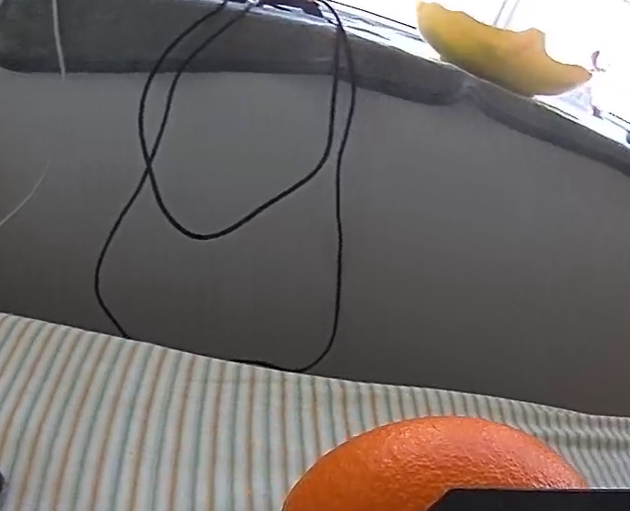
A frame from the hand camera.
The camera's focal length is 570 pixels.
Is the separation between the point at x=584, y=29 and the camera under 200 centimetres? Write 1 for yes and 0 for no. 1
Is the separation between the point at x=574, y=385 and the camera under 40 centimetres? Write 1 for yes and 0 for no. 0
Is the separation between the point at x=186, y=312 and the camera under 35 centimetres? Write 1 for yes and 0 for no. 0
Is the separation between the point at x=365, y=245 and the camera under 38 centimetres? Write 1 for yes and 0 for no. 0
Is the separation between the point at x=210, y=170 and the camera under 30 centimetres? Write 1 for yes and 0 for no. 0
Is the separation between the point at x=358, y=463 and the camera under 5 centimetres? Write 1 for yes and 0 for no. 0
